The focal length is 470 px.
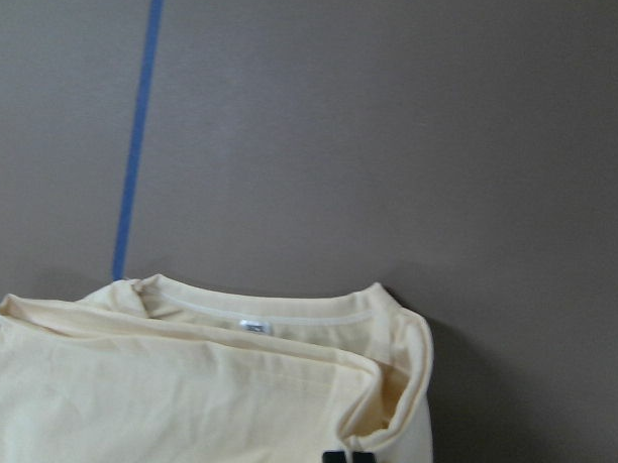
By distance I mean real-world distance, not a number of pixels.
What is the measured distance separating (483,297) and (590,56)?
133 millimetres

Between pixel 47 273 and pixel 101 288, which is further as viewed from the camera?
pixel 47 273

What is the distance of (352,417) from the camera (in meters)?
0.21

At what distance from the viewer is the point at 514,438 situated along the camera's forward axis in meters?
0.24

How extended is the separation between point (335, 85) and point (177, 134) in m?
0.11

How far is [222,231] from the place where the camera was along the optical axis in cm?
30.5

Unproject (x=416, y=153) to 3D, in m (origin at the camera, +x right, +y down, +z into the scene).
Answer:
(0.060, -0.044, 0.262)

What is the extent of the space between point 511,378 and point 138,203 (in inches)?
10.18

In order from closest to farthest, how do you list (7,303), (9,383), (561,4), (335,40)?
(561,4), (335,40), (9,383), (7,303)

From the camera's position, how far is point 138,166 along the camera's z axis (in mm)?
328

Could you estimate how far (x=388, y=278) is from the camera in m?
0.27

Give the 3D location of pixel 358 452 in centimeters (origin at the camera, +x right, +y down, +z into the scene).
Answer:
(1.7, 7.5, 16.0)

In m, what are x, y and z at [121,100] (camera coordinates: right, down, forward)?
(-0.134, -0.094, 0.333)

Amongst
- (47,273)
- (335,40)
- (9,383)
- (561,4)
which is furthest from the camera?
(47,273)

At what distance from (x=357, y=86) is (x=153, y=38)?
0.15 m

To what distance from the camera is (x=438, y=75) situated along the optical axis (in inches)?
10.17

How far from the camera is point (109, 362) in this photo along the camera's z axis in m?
0.28

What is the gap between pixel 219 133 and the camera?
30.6 centimetres

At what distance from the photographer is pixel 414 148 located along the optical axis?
26.3 centimetres

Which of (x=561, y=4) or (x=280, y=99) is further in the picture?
(x=280, y=99)

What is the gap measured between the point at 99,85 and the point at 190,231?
133 mm
